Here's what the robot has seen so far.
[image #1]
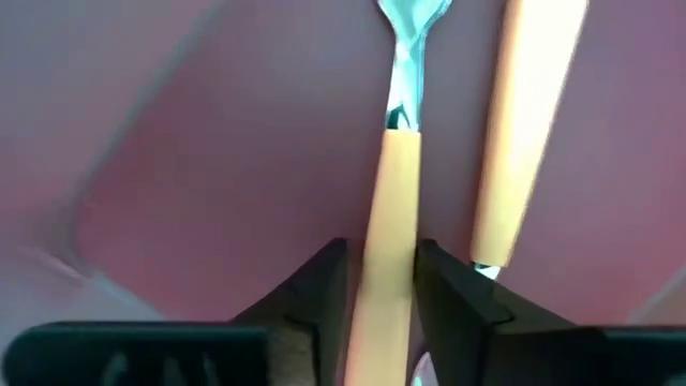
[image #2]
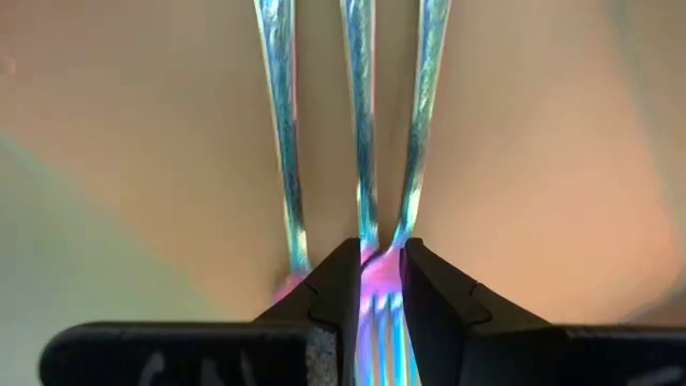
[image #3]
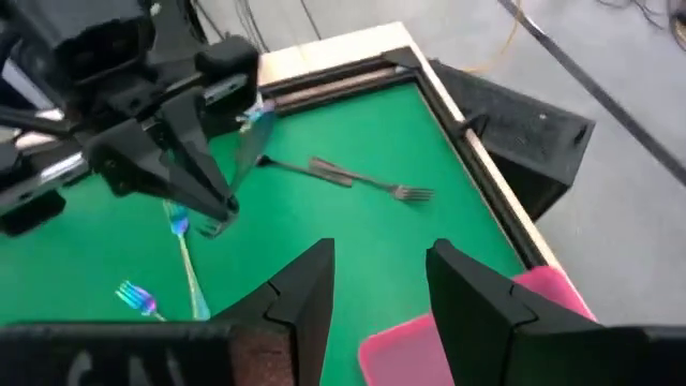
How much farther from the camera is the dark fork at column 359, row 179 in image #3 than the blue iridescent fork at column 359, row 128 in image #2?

18 inches

